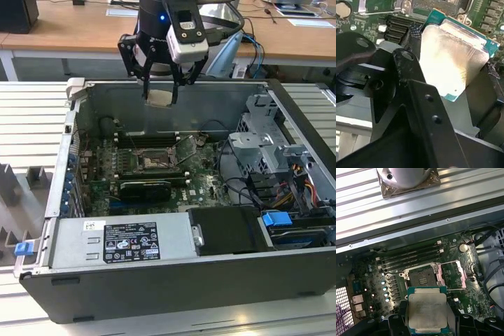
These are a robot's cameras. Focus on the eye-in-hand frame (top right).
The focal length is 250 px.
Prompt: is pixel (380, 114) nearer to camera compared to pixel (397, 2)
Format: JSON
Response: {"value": true}

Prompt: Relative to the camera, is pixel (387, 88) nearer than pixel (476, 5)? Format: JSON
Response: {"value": true}

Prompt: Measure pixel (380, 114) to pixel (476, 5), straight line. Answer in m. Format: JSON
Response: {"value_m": 0.242}

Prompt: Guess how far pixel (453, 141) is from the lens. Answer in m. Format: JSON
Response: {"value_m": 0.073}

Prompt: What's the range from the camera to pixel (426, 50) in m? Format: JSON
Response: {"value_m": 0.138}

